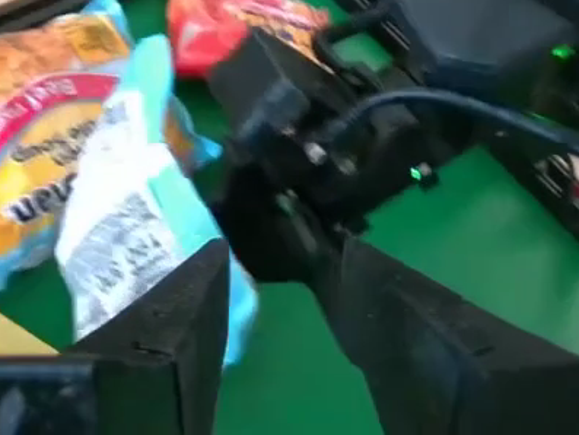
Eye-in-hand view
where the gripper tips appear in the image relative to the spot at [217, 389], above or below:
above
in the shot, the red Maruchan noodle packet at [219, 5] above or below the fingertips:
above
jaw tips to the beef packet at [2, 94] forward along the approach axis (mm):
134
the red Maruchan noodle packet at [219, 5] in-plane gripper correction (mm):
30 to the left / 55 up
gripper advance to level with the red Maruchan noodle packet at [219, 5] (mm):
271
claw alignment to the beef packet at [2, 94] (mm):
130 to the left / 15 up
